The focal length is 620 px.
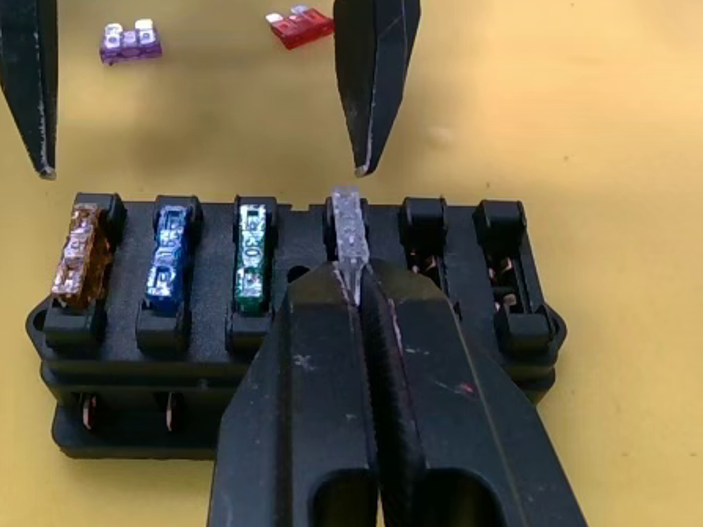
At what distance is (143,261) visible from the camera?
0.117m

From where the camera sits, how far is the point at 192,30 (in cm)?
18.4

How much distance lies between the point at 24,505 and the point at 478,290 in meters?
0.094

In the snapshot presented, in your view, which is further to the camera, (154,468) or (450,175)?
(450,175)

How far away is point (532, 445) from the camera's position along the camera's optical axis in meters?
0.065

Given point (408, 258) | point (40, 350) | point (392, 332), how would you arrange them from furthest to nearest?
point (408, 258) > point (40, 350) > point (392, 332)

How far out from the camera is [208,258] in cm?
12.1

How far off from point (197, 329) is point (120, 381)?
16mm

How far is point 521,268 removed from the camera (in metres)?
0.126

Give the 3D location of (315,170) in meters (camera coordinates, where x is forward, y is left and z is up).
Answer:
(0.158, 0.010, 0.024)

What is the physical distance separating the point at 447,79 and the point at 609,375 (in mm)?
94

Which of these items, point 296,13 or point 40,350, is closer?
point 40,350

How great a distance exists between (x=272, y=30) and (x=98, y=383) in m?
0.125

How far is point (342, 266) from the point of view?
10.0 centimetres

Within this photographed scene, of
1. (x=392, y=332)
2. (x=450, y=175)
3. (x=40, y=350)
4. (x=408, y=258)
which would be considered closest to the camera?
(x=392, y=332)

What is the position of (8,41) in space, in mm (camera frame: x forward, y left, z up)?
(117, 70, 45)

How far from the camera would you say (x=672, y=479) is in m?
0.124

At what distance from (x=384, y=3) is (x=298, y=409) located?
10.7 centimetres

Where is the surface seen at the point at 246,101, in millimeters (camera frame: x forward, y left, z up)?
(170, 30, 46)

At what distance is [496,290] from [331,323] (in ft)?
0.196

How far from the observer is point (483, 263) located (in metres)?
0.127

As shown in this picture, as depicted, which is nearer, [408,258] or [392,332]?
[392,332]

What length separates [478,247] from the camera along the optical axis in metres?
0.129
